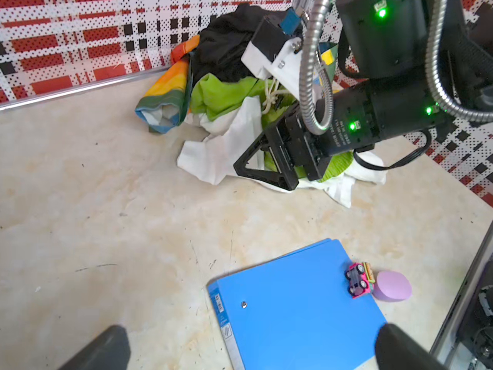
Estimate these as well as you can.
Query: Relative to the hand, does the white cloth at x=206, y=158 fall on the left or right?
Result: left
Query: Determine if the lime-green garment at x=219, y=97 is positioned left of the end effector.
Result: yes
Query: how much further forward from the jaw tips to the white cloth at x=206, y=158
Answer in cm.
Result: 38.8 cm
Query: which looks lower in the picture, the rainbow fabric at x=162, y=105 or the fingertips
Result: the fingertips
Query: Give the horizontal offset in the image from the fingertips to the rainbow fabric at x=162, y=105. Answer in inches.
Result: 5.5 in left
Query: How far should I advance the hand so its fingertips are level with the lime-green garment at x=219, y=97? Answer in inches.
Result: 15.3 in
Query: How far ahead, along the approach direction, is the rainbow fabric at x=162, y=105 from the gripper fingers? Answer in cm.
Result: 38.3 cm
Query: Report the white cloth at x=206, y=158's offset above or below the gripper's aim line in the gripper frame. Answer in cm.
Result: 7.3 cm down
